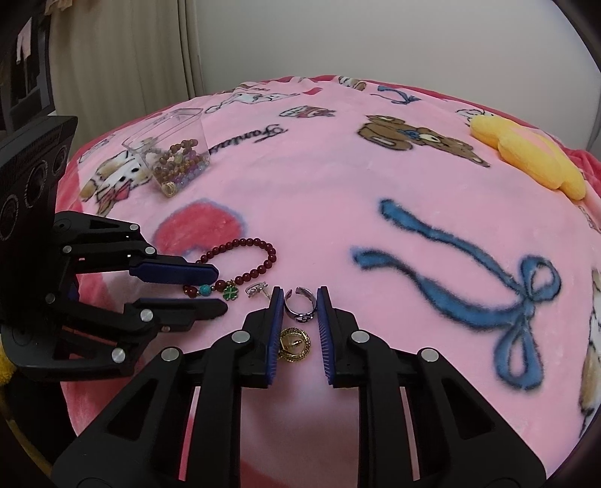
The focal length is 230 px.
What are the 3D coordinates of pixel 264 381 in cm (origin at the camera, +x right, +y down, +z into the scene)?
(-1.2, 4.9, 6.7)

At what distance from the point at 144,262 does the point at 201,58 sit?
242.8cm

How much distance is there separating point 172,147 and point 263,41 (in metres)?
1.644

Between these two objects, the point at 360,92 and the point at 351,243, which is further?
the point at 360,92

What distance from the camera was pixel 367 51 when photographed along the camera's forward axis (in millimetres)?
916

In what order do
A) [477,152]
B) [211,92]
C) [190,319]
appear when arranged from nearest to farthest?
[190,319]
[477,152]
[211,92]

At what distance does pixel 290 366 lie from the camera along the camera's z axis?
10.4 centimetres

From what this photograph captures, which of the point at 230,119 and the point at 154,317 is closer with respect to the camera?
the point at 154,317

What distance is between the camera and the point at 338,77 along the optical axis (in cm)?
82.5

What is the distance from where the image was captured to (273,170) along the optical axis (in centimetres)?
24.4

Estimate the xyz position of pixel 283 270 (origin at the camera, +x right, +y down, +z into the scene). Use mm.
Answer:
(-10, 22, 150)

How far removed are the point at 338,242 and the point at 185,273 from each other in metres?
0.107

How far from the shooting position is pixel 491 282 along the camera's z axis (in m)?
0.121

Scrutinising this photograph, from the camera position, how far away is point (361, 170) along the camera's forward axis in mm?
231

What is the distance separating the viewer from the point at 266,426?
8.1cm

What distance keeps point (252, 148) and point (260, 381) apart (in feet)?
0.963

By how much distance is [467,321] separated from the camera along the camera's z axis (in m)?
0.105

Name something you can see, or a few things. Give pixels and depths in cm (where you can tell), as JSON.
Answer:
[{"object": "round gold earring", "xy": [295, 344], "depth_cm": 11.0}, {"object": "silver open ring", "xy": [301, 306]}]
